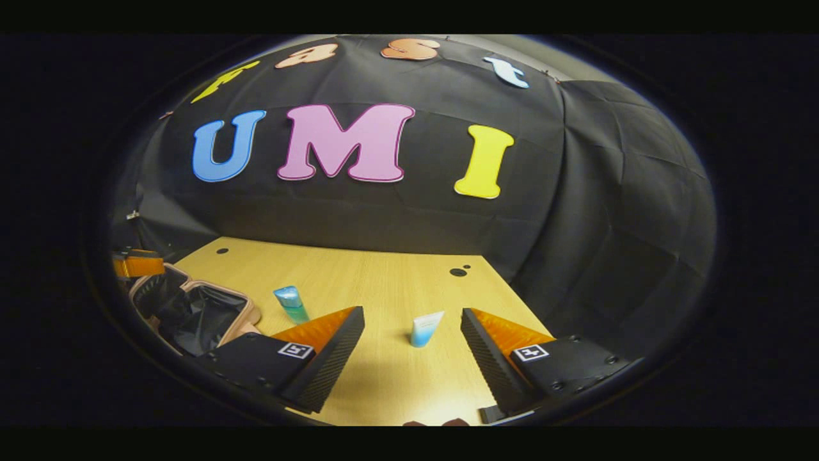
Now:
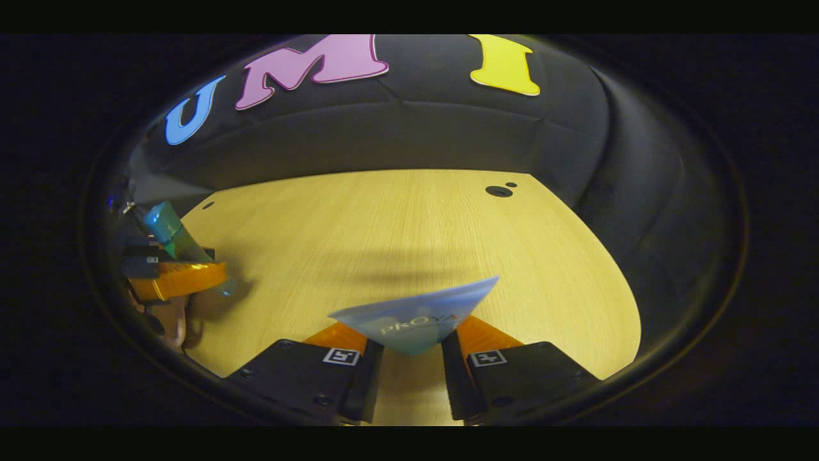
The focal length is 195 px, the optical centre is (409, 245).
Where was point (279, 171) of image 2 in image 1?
[298, 237]
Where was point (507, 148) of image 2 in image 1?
[467, 239]
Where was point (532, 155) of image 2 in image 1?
[485, 242]
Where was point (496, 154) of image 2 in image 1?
[459, 244]
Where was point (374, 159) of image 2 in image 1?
[375, 245]
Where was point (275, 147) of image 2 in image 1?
[300, 218]
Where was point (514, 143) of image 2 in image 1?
[473, 235]
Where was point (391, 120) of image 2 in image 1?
[392, 220]
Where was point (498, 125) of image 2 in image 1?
[463, 223]
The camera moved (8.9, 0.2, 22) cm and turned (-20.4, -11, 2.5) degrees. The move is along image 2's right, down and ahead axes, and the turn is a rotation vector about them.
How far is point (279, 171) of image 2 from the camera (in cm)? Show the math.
In image 1: (298, 237)
Lens distortion: too large to triangulate
Depth: about 41.5 cm
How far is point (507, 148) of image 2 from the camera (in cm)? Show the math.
In image 1: (467, 239)
Lens distortion: too large to triangulate
Depth: about 37.0 cm
